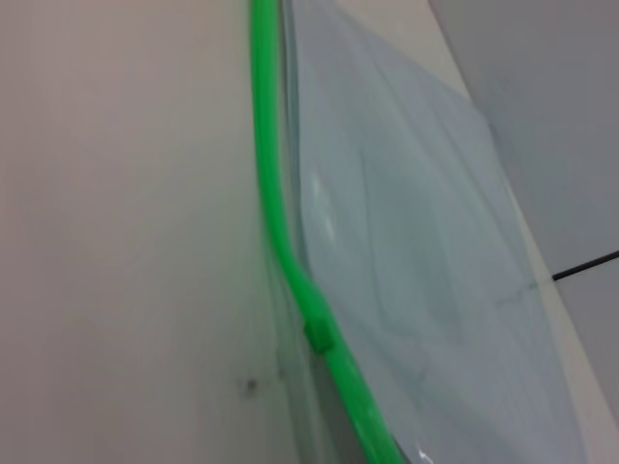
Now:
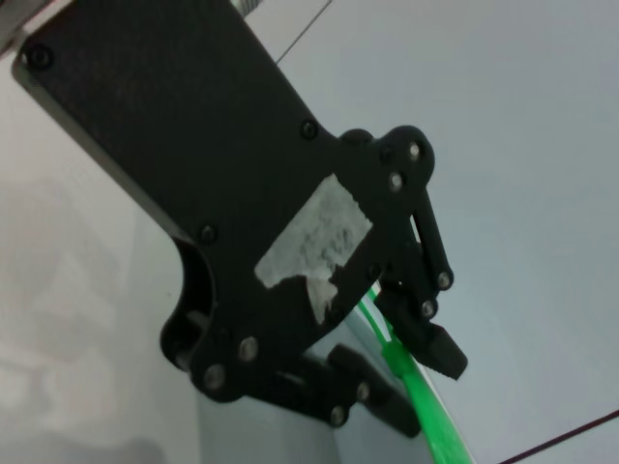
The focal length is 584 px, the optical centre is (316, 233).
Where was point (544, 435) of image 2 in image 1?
out of view
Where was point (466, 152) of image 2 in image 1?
out of view
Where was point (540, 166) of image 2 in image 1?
out of view
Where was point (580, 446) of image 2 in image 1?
out of view
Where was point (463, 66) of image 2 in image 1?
out of view
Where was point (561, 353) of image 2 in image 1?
out of view
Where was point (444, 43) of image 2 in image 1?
out of view
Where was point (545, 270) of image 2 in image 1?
out of view
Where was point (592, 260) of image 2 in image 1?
out of view
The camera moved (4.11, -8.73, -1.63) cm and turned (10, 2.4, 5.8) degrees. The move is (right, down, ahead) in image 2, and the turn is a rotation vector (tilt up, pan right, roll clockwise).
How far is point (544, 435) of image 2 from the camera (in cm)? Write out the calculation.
In image 1: out of view, so can't triangulate
Depth by eye ~ 42.5 cm
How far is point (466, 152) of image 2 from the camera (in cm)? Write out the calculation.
In image 1: out of view, so can't triangulate
Depth by eye ~ 48.1 cm
